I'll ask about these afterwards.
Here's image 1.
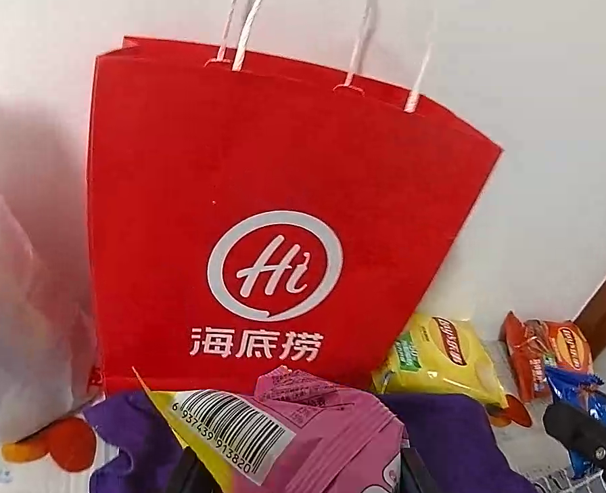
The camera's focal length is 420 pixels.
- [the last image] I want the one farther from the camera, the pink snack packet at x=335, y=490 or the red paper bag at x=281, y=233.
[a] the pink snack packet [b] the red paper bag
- b
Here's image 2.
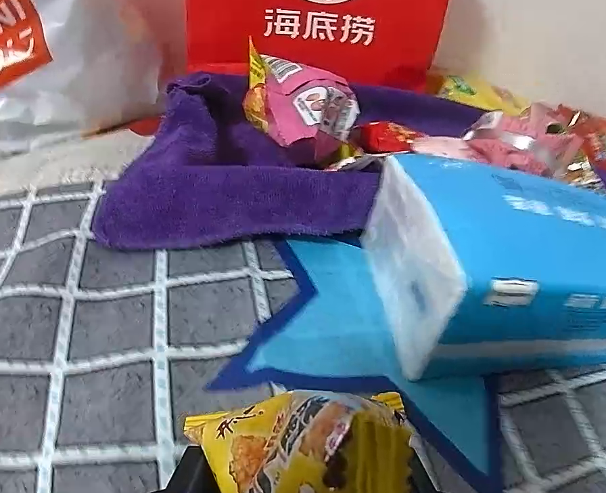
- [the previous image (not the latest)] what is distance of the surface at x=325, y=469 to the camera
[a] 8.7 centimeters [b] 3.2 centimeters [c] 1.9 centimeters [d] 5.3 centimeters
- a
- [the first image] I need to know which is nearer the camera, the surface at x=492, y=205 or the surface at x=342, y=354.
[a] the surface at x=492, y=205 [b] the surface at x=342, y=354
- b
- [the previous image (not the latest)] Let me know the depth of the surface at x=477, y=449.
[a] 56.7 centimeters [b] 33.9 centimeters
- b
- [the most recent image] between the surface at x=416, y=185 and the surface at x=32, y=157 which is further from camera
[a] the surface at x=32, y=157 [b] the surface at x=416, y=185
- a
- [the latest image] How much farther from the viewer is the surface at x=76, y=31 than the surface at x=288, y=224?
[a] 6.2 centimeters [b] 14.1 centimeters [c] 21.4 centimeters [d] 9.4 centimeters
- a
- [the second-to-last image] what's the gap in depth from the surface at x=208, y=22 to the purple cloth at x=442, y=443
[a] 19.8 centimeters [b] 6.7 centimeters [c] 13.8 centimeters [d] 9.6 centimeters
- d
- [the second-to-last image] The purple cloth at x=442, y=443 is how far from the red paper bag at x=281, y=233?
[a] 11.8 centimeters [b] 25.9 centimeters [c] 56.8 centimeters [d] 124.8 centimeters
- b
